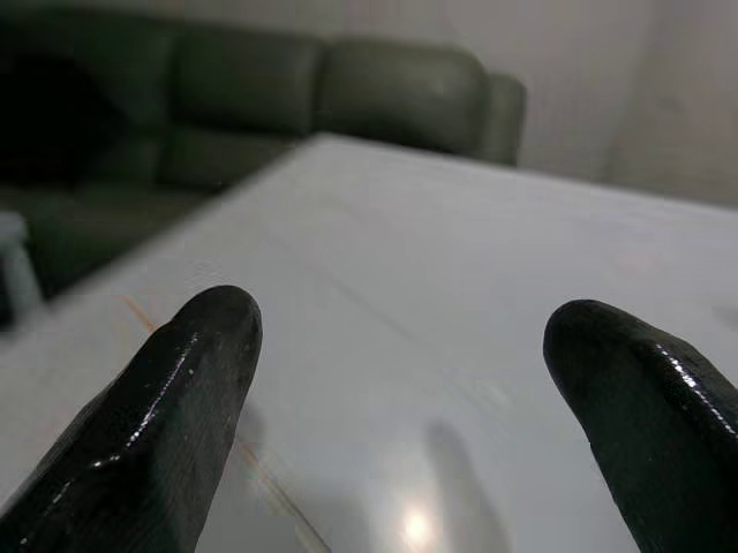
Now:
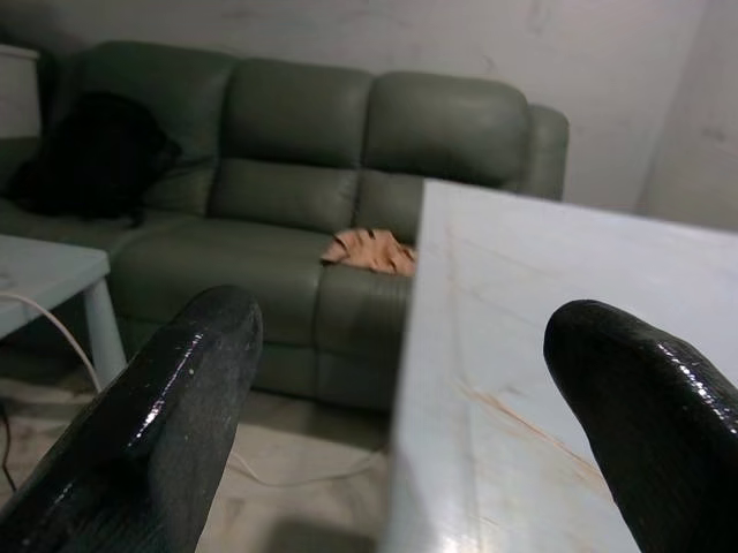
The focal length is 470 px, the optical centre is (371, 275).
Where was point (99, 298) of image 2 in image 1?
[16, 263]
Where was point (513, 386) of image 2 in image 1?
hidden
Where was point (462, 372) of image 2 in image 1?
hidden
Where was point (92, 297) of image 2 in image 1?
[8, 261]
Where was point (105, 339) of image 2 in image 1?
[30, 306]
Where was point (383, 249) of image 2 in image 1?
hidden
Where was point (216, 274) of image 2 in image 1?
[145, 241]
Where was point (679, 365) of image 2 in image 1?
on the gripper
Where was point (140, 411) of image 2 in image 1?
on the gripper
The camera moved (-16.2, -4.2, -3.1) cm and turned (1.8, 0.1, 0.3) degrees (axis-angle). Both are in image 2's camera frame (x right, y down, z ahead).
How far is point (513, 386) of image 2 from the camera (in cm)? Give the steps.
Match in image 1: hidden, so can't triangulate
Depth ≈ 29.6 cm
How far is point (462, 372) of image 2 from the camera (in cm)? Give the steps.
Match in image 1: hidden, so can't triangulate
Depth ≈ 30.4 cm
